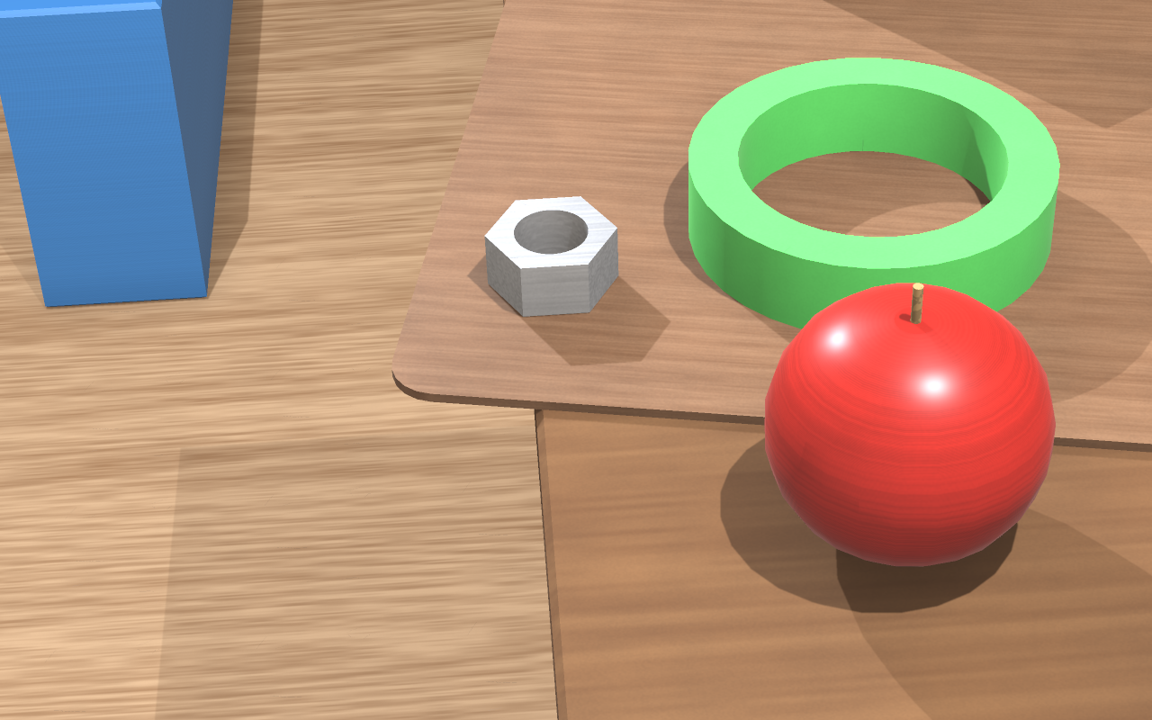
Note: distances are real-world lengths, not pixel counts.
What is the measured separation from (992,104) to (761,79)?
0.068m

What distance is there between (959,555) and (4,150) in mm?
1788

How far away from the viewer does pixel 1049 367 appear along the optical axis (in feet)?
2.157

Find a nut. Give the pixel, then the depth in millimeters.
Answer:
(552,256), 674 millimeters

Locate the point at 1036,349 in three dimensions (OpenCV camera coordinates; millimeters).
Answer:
(124, -3, 663)

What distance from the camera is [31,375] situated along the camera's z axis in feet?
6.542

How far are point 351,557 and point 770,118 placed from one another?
1.143 m

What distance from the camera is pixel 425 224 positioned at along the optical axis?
84.19 inches

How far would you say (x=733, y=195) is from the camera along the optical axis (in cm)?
68.2

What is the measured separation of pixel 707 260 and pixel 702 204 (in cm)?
1.7

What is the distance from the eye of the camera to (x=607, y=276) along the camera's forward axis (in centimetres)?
68.6

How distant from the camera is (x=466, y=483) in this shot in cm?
187.7

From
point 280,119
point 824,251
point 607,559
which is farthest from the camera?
point 280,119

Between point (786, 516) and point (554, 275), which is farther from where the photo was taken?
point (554, 275)

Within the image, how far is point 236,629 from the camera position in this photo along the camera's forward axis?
1.764 metres

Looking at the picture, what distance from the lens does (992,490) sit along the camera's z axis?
569 millimetres

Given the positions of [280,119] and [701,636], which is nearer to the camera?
[701,636]

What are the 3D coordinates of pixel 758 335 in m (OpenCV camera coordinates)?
(0.050, -0.007, 0.672)
